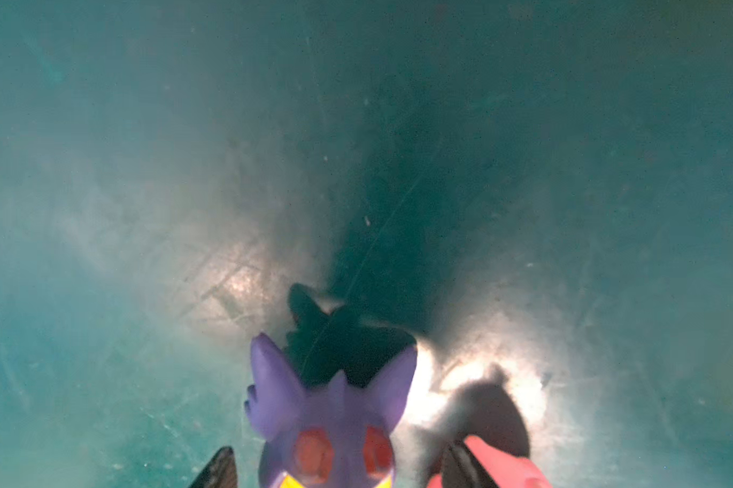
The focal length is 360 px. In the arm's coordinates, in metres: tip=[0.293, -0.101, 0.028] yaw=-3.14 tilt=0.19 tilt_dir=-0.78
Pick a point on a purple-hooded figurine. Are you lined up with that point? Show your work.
Purple-hooded figurine: pixel (325, 430)
Going straight down, the gripper lands at: (333, 464)
Gap right in the picture ≈ -0.001 m
Gap up in the picture ≈ 0.013 m
Picture right, in the arm's axes = (cos(yaw), sin(yaw)) = (cos(-3.14), sin(-3.14)) = (-1.000, -0.002)
Picture up, in the arm's axes = (-sin(yaw), cos(yaw)) = (0.002, -1.000)
Move = gap right * picture right + gap up * picture up = -0.001 * (-1.000, -0.002) + 0.013 * (0.002, -1.000) = (0.001, -0.013) m
Goal = tip + move = (0.293, -0.101) + (0.001, -0.013) = (0.294, -0.114) m
Length of the move = sqrt(0.001^2 + (-0.013)^2) = 0.013 m
Lined up (within 0.02 m)? 0.013 < 0.02, so yes
